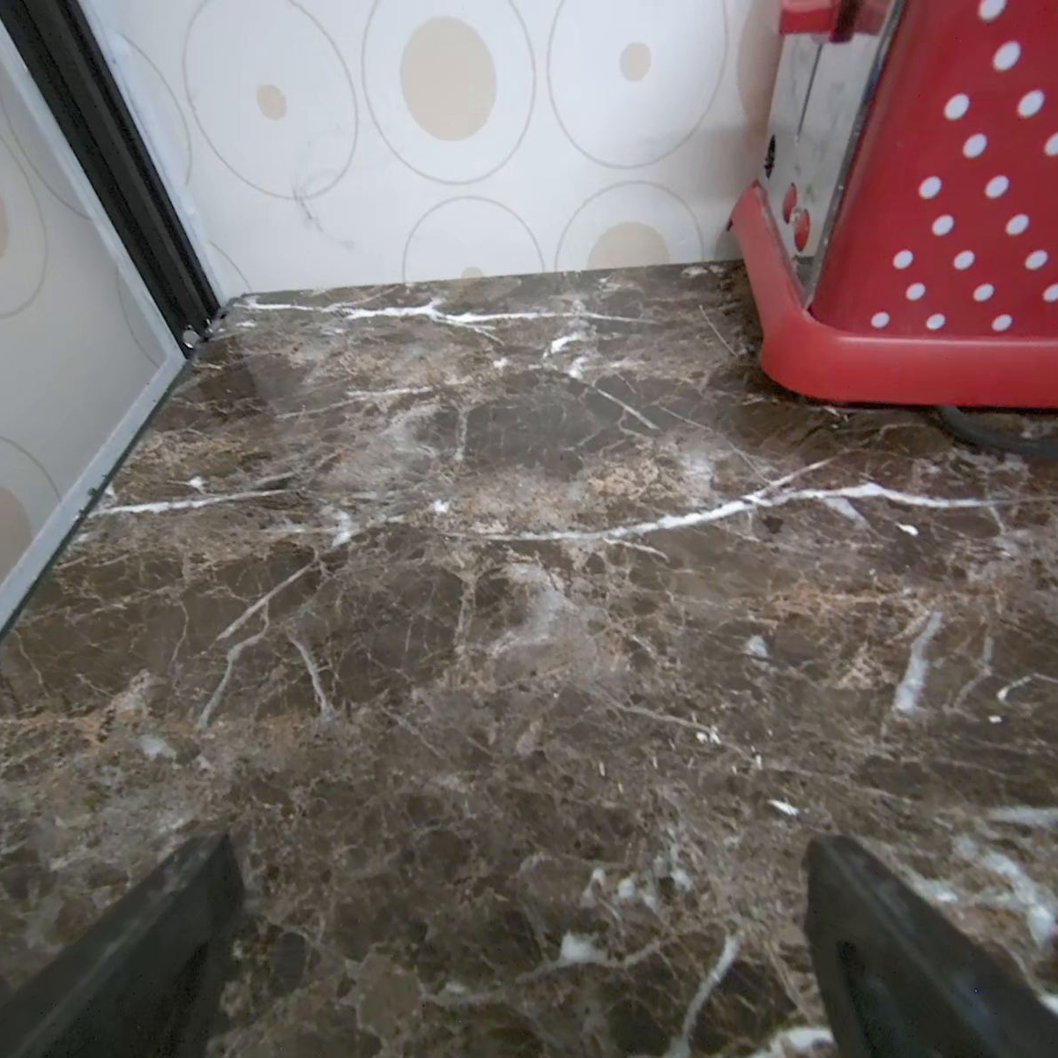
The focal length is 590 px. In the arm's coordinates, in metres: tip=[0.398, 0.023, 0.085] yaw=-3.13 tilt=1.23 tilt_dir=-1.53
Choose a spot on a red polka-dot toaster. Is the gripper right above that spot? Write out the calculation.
Red polka-dot toaster: at (1056, 211)
Spot straight below the gripper: (547, 964)
Gap right in the image ≈ 0.188 m
Gap up in the image ≈ 0.186 m
Image right, in the arm's axes = (cos(yaw), sin(yaw)) = (cos(-3.13), sin(-3.13)) = (-1.000, -0.012)
Image up, in the arm's axes = (-sin(yaw), cos(yaw)) = (0.012, -1.000)
Move = gap right × image right + gap up × image up = 0.188 × (-1.000, -0.012) + 0.186 × (0.012, -1.000) = (-0.186, -0.188) m
New position = tip + move = (0.398, 0.023) + (-0.186, -0.188) = (0.212, -0.165) m
Length of the move = √((-0.186)² + (-0.188)²) = 0.264 m
Lined up (within 0.02 m)? 0.264 ≥ 0.02, so no
